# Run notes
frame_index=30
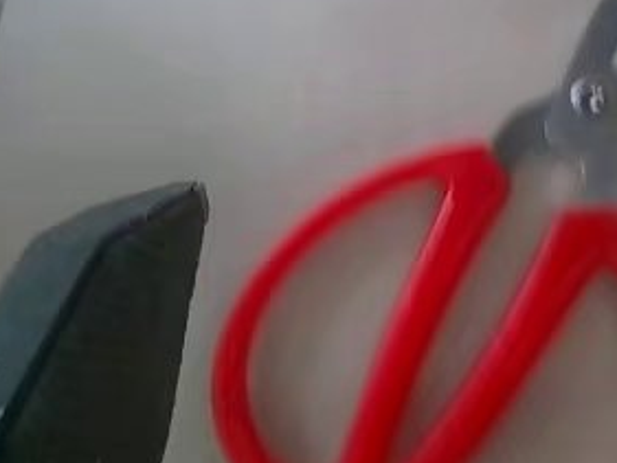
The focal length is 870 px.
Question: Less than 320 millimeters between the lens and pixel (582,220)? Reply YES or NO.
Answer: YES.

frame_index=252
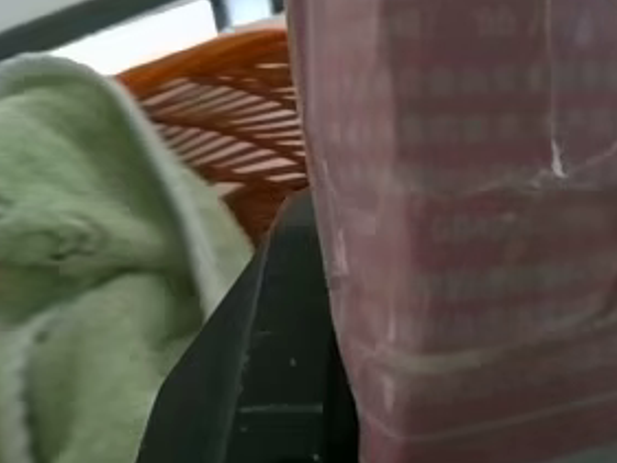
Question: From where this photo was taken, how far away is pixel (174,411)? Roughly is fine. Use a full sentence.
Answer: Judging by eye, pixel (174,411) is 64 millimeters from the camera.

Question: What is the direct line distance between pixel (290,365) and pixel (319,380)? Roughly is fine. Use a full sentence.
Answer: Taking depth into account, pixel (290,365) and pixel (319,380) are 3 millimeters apart.

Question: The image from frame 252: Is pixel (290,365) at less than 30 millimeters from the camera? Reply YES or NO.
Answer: NO.

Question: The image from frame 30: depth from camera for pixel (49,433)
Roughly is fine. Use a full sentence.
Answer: The distance between the lens and pixel (49,433) is 67 millimeters.

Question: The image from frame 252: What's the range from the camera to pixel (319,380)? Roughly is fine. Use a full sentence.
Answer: The camera sees pixel (319,380) at a depth of 62 millimeters.

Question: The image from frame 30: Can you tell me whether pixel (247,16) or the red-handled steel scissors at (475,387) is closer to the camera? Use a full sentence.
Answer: Of pixel (247,16) and the red-handled steel scissors at (475,387), the lower depth value goes to the red-handled steel scissors at (475,387).

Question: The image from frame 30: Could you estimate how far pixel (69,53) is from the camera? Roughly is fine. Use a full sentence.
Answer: The picture puts pixel (69,53) at a depth of 206 millimeters.

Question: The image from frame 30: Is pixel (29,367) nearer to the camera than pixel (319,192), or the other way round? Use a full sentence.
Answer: Of pixel (319,192) and pixel (29,367), the one in front from the camera's view is pixel (29,367).

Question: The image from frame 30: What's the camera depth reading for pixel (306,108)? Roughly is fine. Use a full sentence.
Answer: Measured from the camera, pixel (306,108) is 181 millimeters away.

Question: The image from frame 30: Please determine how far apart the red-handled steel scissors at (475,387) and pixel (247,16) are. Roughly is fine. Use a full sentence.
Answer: From the red-handled steel scissors at (475,387) to pixel (247,16) it is 94 millimeters.

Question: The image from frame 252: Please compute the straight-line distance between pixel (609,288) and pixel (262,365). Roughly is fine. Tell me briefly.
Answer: Straight-line distance, pixel (609,288) to pixel (262,365): 25 millimeters.

